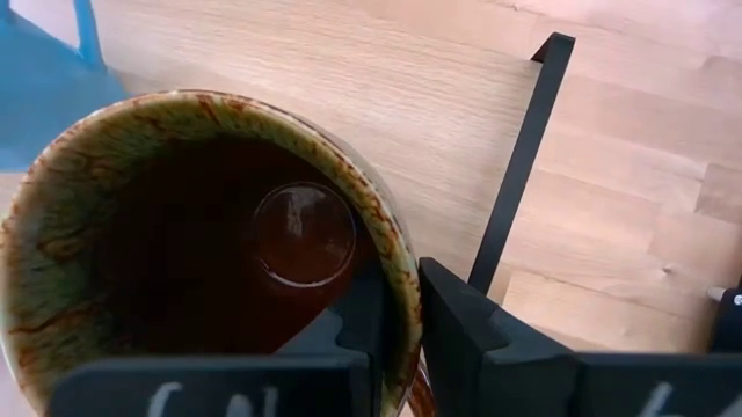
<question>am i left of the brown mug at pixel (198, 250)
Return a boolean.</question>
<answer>False</answer>
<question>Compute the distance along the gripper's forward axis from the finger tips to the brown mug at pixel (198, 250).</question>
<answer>Around 3.3 cm forward.</answer>
